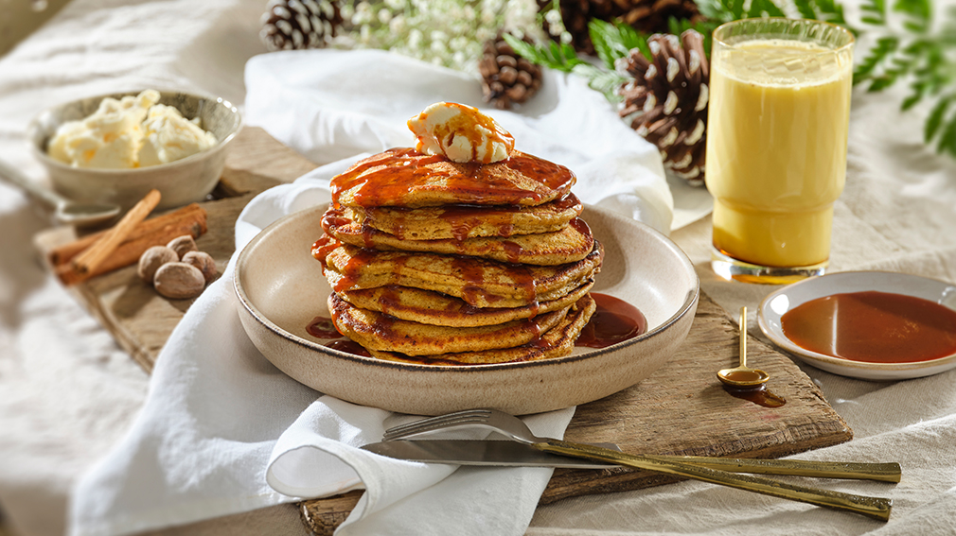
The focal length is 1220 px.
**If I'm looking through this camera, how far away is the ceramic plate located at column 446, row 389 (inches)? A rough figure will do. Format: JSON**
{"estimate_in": 20}

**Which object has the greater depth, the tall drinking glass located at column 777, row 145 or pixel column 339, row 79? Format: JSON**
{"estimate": "pixel column 339, row 79"}

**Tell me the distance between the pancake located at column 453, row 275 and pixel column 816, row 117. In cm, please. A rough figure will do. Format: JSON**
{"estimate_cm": 26}

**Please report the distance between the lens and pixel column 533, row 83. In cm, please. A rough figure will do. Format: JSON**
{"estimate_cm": 94}

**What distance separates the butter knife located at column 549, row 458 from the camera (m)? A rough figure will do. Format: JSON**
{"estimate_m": 0.50}

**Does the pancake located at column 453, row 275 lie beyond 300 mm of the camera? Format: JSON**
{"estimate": true}

